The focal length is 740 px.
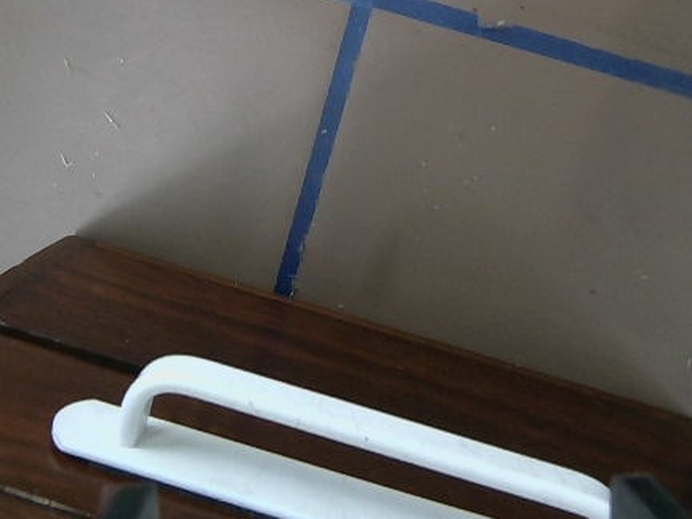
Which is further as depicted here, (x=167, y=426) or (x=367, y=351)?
(x=367, y=351)

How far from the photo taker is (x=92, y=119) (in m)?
0.381

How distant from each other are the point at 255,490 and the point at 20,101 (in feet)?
0.840

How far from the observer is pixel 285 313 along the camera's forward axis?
37.5cm

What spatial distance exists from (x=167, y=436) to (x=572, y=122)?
0.237m

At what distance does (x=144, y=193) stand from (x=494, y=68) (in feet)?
0.628

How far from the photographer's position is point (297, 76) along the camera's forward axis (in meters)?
0.364

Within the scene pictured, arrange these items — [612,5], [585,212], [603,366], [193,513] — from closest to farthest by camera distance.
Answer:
[193,513] < [612,5] < [585,212] < [603,366]

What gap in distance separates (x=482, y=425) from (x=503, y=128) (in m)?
0.142

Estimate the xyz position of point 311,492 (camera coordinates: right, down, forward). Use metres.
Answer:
(-0.011, 0.076, 0.245)

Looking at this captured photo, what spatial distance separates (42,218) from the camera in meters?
0.402

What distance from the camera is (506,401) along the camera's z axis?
0.354m

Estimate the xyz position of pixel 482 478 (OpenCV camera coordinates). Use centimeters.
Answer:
(4.2, 6.7, 23.1)

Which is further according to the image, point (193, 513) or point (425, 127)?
point (425, 127)

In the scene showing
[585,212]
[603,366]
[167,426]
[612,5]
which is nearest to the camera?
[167,426]

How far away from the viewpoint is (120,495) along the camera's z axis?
0.140m

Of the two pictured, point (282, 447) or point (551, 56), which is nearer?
point (282, 447)

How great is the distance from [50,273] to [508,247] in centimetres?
22.5

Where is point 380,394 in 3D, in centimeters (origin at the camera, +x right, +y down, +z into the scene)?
(1.5, 5.9, 32.6)

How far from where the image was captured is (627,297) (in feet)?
1.258

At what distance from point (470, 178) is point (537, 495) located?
0.594 ft

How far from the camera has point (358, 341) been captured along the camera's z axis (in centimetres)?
36.8

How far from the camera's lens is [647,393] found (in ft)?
1.306
